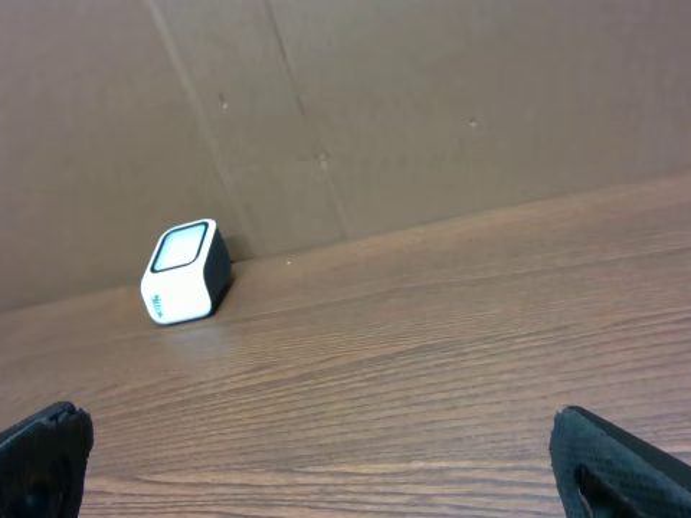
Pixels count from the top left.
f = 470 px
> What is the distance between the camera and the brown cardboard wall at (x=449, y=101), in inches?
21.7 in.
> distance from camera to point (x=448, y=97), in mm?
547 mm.
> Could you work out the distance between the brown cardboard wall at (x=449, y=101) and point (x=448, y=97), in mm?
5 mm.
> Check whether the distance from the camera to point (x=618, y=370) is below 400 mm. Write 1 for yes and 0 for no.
1
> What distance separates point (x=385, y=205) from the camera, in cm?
62.7 cm.
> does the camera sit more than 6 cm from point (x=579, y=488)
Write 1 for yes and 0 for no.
1
